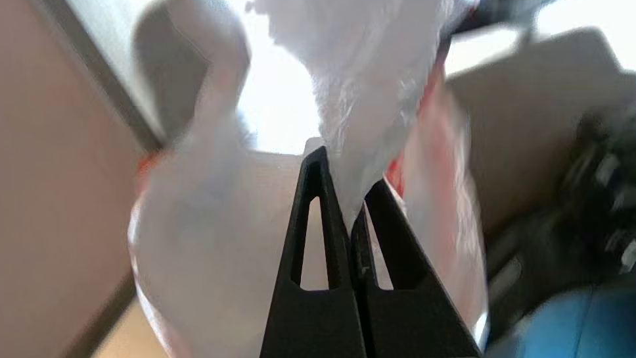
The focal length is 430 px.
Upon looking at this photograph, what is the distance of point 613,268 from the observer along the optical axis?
289 mm

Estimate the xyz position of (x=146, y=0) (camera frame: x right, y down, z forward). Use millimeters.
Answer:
(-198, -206, 483)

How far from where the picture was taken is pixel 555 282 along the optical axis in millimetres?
303

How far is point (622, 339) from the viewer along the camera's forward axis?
30.2 centimetres

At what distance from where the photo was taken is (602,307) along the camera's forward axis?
296 mm

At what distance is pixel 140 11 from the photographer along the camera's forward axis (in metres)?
0.491

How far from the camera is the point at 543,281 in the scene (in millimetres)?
309

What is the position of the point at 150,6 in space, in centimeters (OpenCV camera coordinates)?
(-19.5, -20.0, 48.7)

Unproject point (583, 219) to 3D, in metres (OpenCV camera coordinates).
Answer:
(0.183, 0.028, 0.302)

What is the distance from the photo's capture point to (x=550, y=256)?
0.311 metres

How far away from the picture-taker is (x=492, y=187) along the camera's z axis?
1.810 feet

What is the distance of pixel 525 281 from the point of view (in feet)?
1.038
